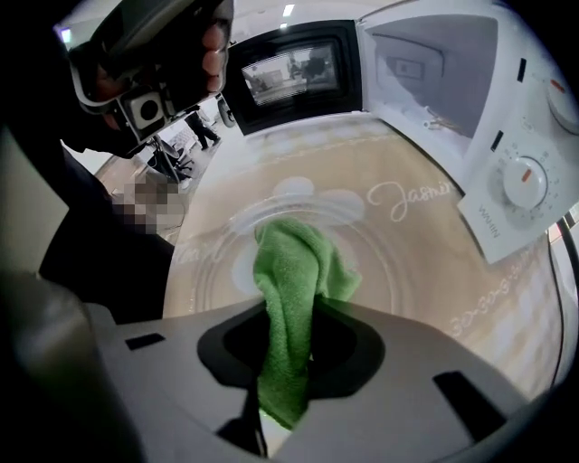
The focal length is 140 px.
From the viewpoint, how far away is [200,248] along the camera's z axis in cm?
21.3

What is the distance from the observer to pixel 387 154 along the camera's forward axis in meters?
0.188

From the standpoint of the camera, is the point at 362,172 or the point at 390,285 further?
the point at 362,172

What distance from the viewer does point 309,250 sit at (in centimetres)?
10.0

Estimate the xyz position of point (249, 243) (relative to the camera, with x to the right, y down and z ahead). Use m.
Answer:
(-0.057, 0.019, 0.183)

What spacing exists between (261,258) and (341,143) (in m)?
0.266

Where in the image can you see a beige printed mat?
[471, 299]

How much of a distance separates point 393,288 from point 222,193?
12.92 inches

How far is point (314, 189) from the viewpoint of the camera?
19.5 centimetres

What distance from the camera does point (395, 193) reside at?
0.495 feet

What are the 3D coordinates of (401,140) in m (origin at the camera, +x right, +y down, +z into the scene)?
(0.216, -0.175, 0.196)

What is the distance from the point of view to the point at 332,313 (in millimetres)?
71

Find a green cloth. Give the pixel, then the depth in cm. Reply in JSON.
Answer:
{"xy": [293, 271], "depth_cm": 9.3}

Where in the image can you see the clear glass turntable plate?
(397, 271)

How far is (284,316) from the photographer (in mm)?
83

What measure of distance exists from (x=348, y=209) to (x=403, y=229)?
6.7 cm

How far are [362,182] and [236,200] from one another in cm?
21.4

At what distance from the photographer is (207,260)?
0.193 m

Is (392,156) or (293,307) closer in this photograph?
(293,307)

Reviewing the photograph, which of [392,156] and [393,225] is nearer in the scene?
[393,225]
